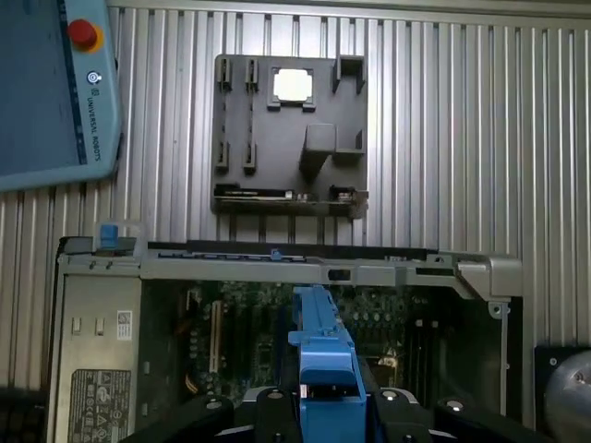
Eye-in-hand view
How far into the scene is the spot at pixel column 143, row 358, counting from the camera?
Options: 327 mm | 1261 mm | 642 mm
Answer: 327 mm
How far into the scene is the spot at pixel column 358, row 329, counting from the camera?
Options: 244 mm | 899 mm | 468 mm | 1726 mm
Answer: 468 mm
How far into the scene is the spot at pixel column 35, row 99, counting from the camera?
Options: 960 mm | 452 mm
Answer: 452 mm
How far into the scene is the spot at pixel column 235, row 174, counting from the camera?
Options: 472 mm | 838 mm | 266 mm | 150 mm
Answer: 472 mm
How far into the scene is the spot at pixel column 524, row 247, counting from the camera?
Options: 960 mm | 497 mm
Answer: 497 mm
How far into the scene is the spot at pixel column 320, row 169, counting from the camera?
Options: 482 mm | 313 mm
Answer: 482 mm
